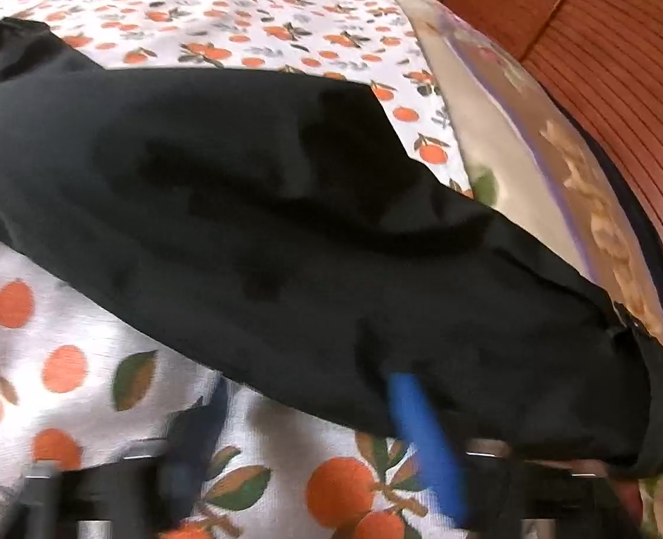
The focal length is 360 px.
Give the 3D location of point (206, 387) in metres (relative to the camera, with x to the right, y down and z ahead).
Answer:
(-0.045, 0.043, 0.122)

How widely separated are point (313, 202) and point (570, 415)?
14.3cm

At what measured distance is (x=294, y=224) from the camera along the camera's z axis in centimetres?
13.5

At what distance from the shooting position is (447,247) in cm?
15.4

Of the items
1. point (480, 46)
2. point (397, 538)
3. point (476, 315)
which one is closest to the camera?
point (397, 538)

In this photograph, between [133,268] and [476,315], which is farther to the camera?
[476,315]

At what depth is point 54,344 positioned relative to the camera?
106mm

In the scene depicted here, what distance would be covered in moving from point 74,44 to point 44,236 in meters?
0.248

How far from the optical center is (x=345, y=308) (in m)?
0.133

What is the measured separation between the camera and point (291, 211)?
0.437 feet

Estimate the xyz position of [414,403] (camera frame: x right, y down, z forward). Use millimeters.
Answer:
(25, 40, 101)

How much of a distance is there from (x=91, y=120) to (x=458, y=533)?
212mm

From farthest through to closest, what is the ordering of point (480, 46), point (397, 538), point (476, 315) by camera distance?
point (480, 46), point (476, 315), point (397, 538)

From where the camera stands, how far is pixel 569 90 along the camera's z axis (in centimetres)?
50.8

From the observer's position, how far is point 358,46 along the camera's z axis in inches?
13.29

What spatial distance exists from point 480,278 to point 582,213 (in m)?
0.192

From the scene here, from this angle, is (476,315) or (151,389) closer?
(151,389)

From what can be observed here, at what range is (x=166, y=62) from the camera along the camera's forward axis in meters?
0.232

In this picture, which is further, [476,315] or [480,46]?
[480,46]

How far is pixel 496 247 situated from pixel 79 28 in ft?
1.352

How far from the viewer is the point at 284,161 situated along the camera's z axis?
130 mm

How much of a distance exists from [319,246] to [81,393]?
0.105 m

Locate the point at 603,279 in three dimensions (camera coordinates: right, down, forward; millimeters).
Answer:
(210, 5, 222)
